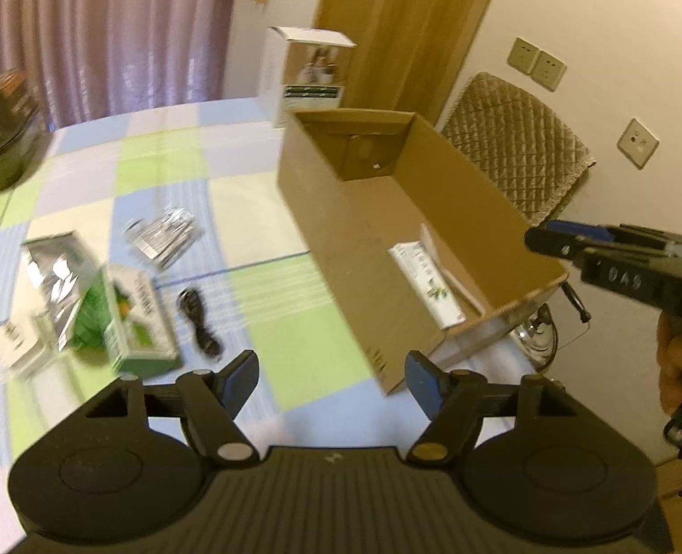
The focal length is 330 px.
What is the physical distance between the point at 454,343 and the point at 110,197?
1.567 ft

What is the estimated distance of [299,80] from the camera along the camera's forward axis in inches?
20.59

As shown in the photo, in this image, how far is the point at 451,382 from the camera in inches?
3.91

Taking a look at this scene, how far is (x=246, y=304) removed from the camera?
35.2 cm

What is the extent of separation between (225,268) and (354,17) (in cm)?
64.2

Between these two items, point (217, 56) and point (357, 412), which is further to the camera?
point (217, 56)

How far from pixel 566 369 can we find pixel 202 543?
1.053 metres

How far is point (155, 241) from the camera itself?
0.340 m

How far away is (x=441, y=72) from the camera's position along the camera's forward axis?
82.6cm

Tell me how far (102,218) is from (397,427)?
0.451 m

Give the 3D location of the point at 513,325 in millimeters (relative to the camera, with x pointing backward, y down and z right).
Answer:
(-358, 58, 207)

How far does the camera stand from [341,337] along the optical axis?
0.355 m

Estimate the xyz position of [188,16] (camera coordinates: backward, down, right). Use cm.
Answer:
(-95.7, -109.0, -62.9)

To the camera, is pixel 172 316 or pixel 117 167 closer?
pixel 172 316

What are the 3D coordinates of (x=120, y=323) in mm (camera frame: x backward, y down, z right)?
(-243, 41, -193)

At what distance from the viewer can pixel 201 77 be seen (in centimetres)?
123.6

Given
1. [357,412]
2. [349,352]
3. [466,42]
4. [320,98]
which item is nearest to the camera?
[357,412]

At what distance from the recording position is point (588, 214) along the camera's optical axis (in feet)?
2.142

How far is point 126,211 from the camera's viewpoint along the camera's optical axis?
38.4cm

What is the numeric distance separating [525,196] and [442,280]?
0.511 meters

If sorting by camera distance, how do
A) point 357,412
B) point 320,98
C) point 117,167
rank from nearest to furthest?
point 357,412 → point 117,167 → point 320,98

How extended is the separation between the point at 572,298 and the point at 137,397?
0.717 m
